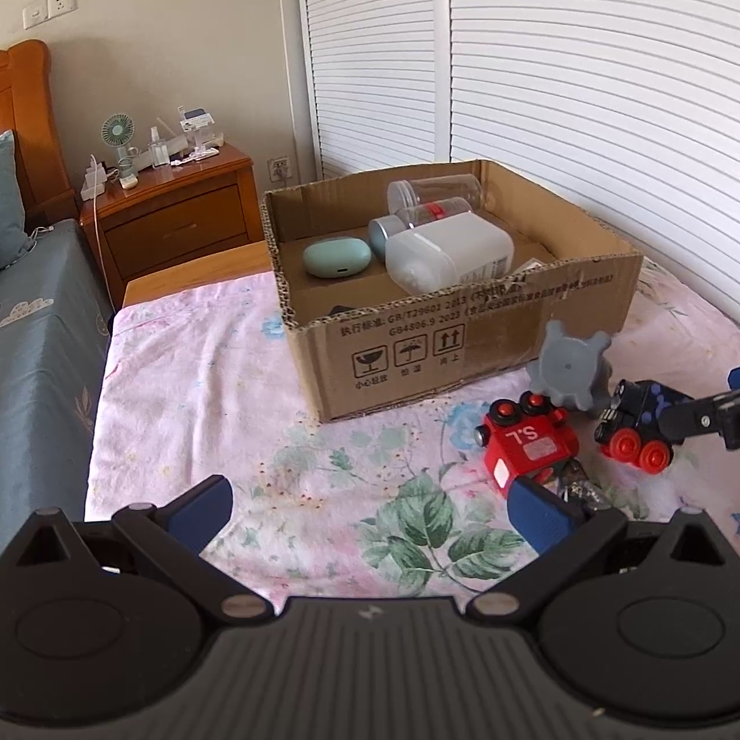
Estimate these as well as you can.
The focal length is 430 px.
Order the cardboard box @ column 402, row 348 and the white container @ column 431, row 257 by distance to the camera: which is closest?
cardboard box
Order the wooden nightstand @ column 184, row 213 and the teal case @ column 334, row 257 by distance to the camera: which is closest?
teal case
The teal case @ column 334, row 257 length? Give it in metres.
0.06
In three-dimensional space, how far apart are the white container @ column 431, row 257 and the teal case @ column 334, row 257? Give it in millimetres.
93
